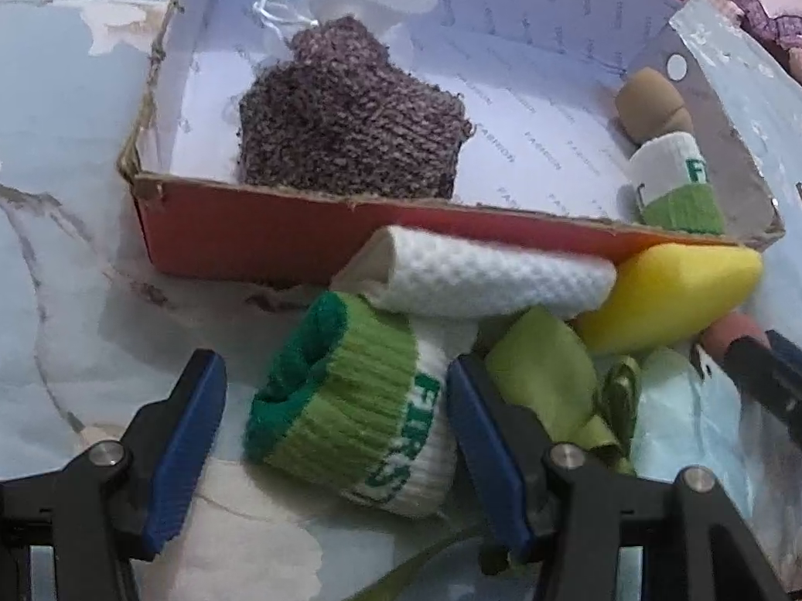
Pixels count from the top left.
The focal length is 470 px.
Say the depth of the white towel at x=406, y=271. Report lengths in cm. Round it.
10 cm.
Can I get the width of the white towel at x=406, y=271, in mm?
18 mm or so.
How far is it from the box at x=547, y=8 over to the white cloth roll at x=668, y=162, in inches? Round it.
Approximately 5 in.
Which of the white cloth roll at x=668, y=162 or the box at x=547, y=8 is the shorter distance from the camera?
The white cloth roll is nearer.
